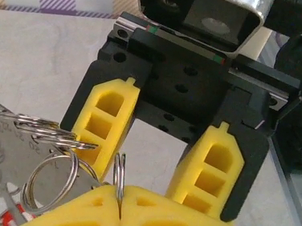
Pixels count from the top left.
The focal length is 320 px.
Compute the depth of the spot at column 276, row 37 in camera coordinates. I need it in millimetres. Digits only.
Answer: 677
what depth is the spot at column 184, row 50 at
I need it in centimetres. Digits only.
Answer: 14.8
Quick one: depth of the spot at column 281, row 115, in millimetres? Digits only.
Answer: 164
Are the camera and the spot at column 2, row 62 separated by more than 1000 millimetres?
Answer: no
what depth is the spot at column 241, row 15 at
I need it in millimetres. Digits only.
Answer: 94
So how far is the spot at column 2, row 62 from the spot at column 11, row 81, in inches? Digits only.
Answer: 2.3
